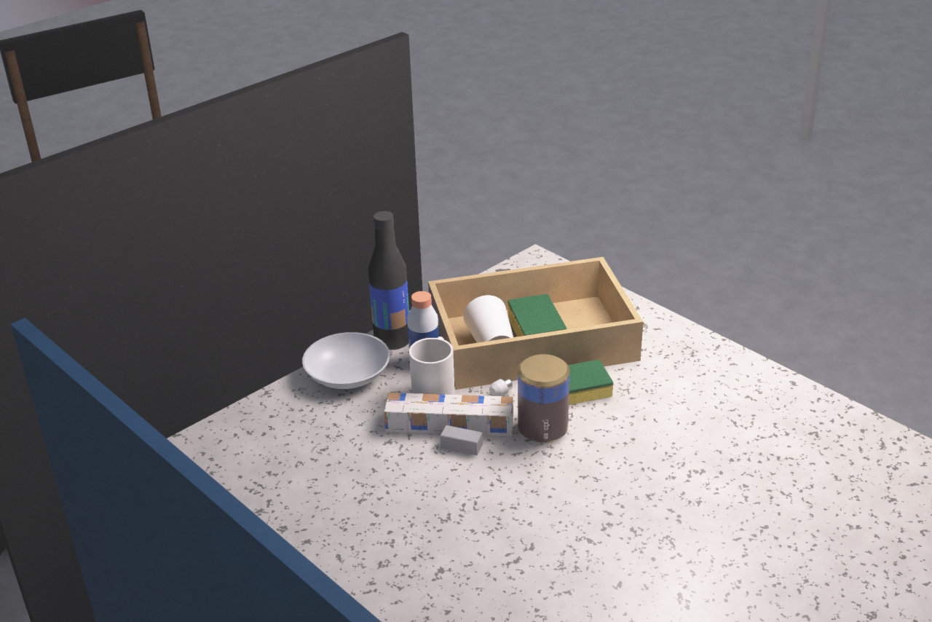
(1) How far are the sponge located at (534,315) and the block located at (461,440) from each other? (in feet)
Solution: 1.0 ft.
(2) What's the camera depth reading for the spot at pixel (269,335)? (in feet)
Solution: 7.6 ft.
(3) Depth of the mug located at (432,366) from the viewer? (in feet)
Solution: 5.8 ft.
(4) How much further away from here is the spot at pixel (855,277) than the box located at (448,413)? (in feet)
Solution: 6.7 ft.
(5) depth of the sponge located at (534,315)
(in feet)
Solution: 6.4 ft.
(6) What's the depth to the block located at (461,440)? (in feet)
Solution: 5.6 ft.
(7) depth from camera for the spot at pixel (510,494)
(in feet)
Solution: 5.4 ft.
